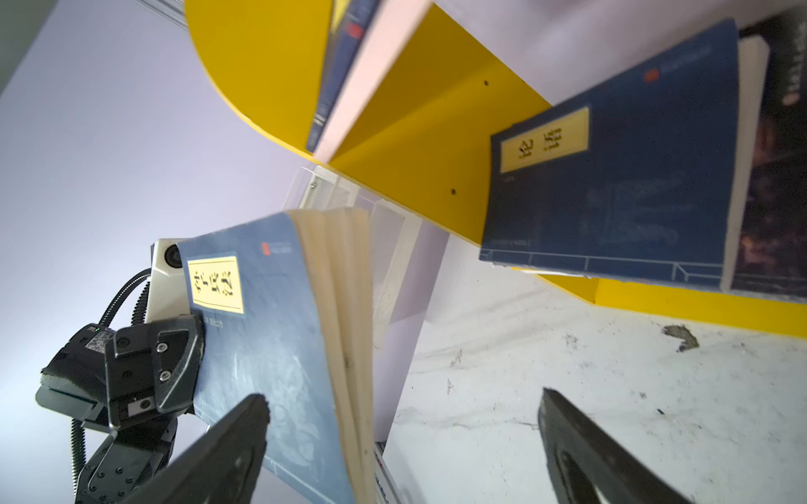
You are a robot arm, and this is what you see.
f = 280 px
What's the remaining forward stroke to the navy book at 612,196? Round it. 12 cm
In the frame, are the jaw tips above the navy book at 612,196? no
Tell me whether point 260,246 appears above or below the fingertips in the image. above
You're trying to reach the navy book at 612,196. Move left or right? right
